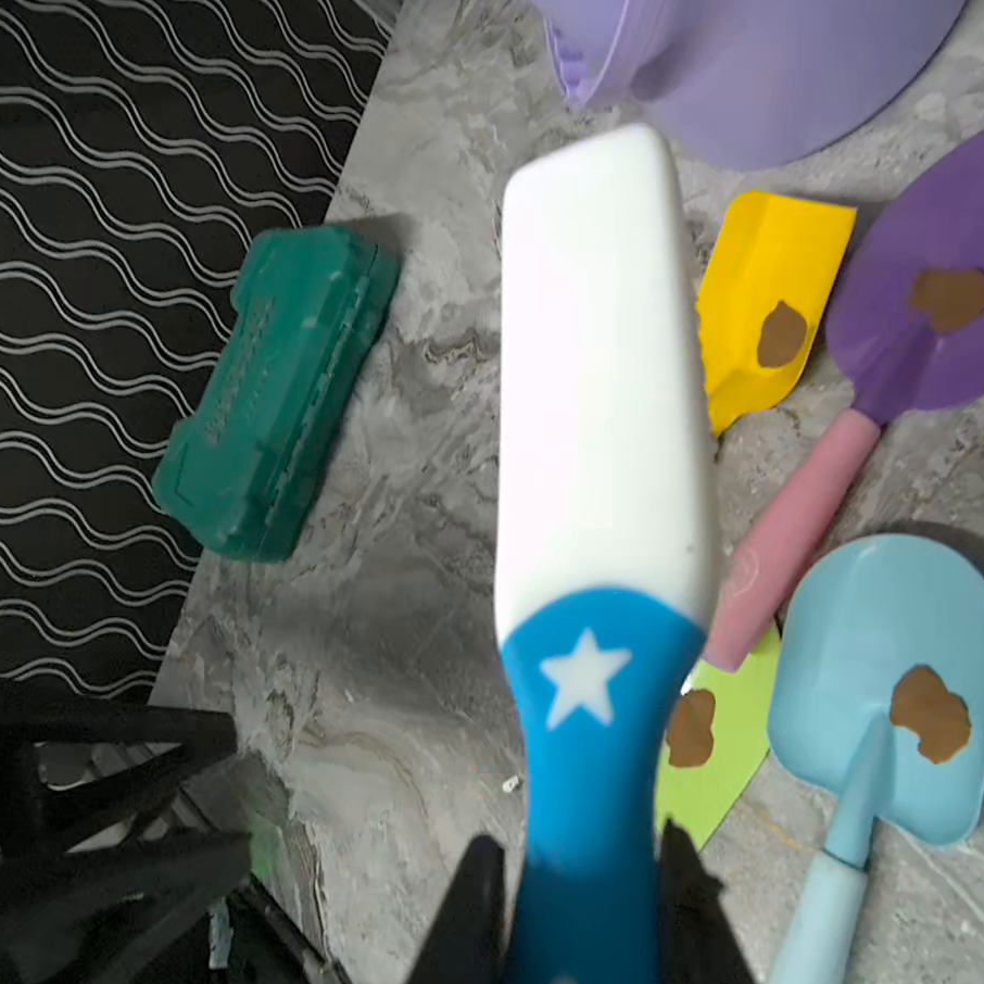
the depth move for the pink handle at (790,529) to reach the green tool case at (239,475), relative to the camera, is farther
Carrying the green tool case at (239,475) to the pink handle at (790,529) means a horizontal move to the right in the frame.
